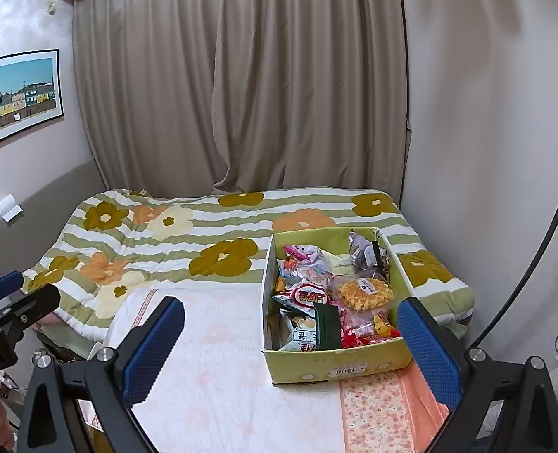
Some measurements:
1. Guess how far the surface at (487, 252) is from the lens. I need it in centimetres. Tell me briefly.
In this image, the depth of the surface at (487, 252) is roughly 73.3 centimetres.
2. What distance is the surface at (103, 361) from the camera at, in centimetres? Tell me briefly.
Measured from the camera, the surface at (103, 361) is 6.5 centimetres away.
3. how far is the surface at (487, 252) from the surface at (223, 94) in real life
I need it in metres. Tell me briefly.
Going straight from the surface at (223, 94) to the surface at (487, 252) covers 1.509 metres.
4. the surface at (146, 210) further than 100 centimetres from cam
yes
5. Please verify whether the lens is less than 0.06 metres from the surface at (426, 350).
no
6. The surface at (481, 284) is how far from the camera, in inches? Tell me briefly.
The surface at (481, 284) is at a depth of 29.7 inches.
